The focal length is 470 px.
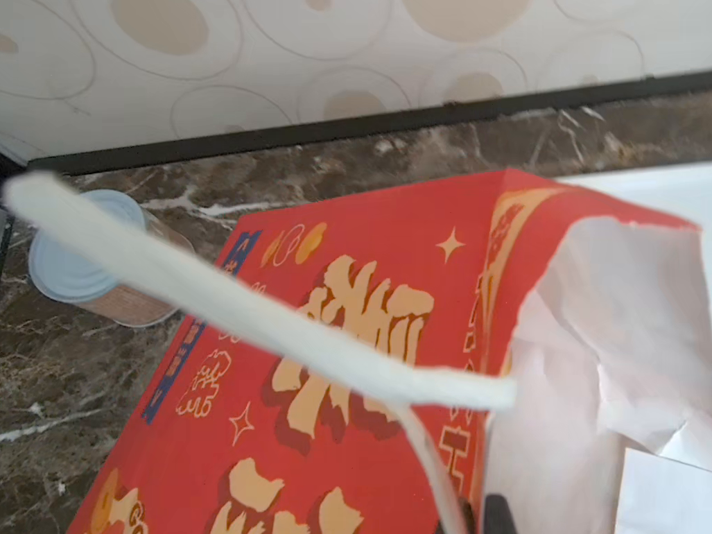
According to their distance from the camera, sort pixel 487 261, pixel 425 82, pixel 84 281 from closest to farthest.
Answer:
pixel 487 261 < pixel 84 281 < pixel 425 82

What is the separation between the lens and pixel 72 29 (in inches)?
15.17

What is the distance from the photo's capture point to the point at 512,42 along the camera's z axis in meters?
0.37

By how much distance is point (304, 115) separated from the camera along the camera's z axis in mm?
451

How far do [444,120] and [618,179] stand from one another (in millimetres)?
160

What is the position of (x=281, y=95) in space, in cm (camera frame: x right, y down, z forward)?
(-5.9, -14.0, 43.4)

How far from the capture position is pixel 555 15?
349 millimetres

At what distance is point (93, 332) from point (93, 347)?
0.01 metres

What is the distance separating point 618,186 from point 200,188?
346 millimetres

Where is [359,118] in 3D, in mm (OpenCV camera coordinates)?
(8, -130, 446)

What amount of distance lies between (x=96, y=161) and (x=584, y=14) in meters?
0.45

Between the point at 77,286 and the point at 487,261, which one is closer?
the point at 487,261

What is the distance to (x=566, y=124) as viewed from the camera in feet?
1.23

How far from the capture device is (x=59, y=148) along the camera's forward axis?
49.9 cm

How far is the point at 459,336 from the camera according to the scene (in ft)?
0.36

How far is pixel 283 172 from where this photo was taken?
0.42 m

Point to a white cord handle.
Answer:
(259, 321)

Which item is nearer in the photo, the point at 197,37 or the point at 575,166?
the point at 575,166
